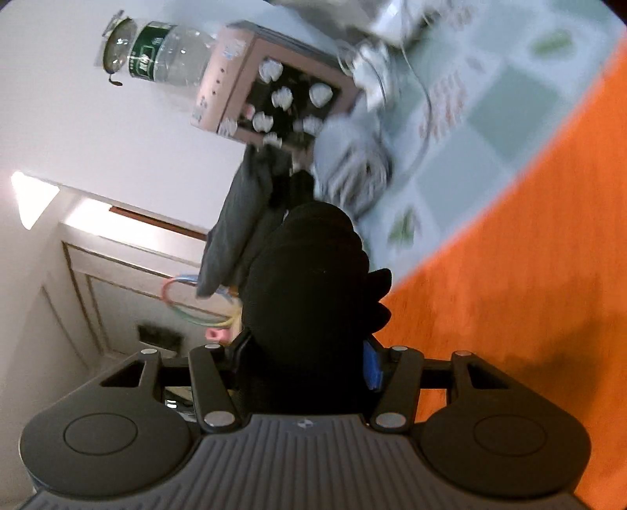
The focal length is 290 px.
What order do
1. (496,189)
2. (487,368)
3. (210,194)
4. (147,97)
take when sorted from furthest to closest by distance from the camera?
(210,194), (147,97), (496,189), (487,368)

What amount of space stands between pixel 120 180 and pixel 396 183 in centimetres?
109.0

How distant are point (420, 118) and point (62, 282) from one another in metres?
3.820

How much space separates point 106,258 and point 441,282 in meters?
3.185

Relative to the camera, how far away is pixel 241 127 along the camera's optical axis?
24.87 inches

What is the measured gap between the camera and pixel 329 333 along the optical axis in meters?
0.110

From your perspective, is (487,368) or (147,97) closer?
(487,368)

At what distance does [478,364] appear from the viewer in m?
0.076

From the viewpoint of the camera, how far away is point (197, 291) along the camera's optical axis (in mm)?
493

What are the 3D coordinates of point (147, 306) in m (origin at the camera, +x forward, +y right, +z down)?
(3.184, -1.982, 0.526)

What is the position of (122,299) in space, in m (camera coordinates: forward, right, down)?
(3.083, -2.313, 0.443)

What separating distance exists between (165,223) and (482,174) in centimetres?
303.9

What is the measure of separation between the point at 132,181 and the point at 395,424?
1227 mm

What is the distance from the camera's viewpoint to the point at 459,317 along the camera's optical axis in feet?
0.722

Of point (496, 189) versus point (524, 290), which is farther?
point (496, 189)

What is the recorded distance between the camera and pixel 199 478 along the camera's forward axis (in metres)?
0.038

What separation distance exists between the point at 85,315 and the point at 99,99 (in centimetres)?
396.2

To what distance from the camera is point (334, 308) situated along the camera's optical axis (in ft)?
0.375

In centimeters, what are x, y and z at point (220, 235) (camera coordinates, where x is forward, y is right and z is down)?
(43.6, -13.6, -4.4)

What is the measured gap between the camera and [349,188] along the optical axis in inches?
14.71

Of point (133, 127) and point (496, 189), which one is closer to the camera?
point (496, 189)

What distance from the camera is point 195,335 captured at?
12.087 ft

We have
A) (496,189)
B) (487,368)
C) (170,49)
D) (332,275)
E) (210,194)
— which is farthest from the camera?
(210,194)
